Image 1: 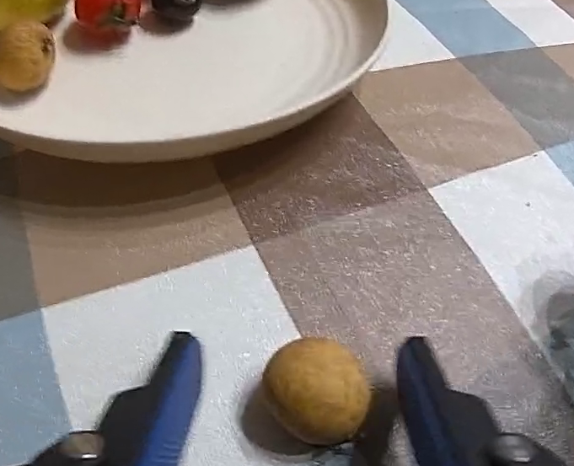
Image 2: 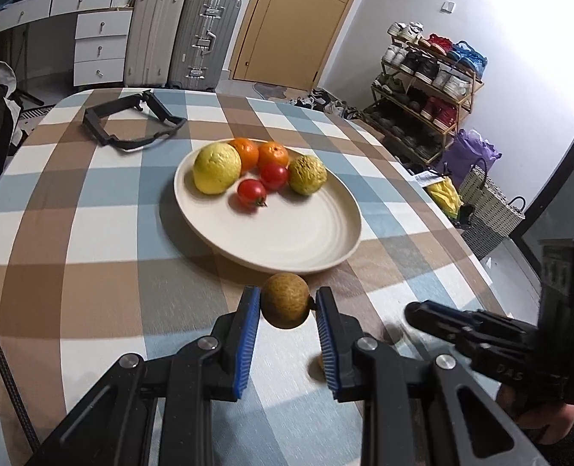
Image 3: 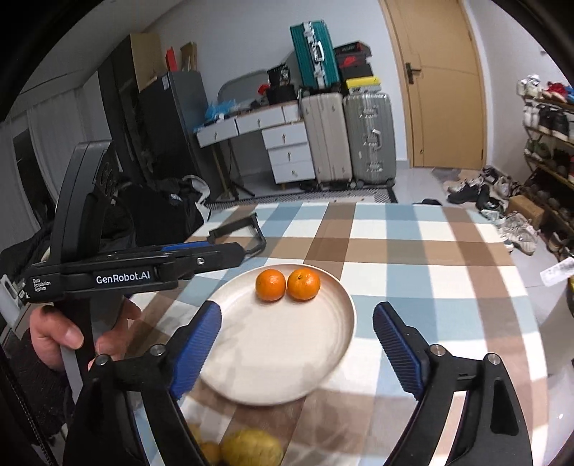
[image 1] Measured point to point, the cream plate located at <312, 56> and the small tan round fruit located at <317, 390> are 6 inches apart.
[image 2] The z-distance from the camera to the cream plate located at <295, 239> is 10 inches.
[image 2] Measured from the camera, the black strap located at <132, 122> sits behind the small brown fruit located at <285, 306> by 8 inches.
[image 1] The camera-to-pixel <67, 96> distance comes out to 7 inches.
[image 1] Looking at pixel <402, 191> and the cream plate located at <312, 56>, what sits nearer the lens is pixel <402, 191>.
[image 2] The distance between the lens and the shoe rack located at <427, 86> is 49 inches.
